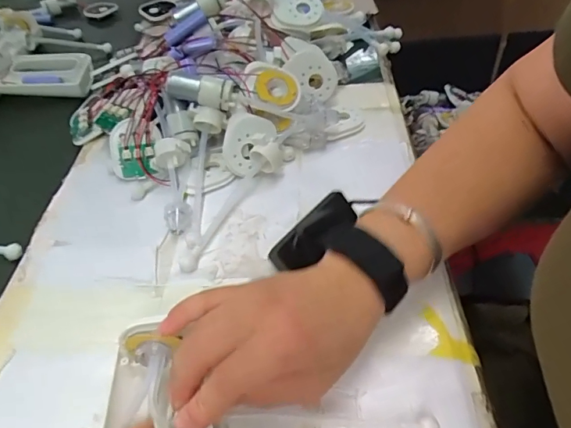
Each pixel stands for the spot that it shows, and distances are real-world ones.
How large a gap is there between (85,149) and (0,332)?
8.93 inches

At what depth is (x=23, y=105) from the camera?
57.9 centimetres

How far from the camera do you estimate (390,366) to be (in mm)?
291

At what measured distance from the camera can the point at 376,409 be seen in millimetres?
271

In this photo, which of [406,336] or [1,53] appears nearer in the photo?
[406,336]

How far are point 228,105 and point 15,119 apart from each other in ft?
1.208

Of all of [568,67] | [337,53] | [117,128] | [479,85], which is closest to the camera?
[568,67]

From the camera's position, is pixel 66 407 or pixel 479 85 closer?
pixel 66 407

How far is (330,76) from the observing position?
47.1cm

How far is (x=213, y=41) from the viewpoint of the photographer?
468 millimetres

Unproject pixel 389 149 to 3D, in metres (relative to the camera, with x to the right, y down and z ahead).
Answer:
(0.102, -0.063, 0.444)

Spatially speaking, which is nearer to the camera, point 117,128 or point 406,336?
point 406,336

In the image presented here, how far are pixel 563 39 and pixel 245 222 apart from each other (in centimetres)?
25.1

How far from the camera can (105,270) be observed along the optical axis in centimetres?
34.6

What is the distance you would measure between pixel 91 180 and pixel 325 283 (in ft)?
0.908

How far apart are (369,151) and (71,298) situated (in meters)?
0.294

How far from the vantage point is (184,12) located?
48.2 cm

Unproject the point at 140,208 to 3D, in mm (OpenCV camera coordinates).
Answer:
(-131, -5, 400)

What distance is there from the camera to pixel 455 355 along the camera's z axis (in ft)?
0.955

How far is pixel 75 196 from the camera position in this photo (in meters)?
0.411

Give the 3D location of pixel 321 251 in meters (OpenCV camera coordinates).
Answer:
(0.023, 0.024, 0.296)

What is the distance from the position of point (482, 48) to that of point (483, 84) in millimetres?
68

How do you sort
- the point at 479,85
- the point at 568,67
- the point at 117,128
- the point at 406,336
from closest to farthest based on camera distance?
the point at 568,67 → the point at 406,336 → the point at 117,128 → the point at 479,85
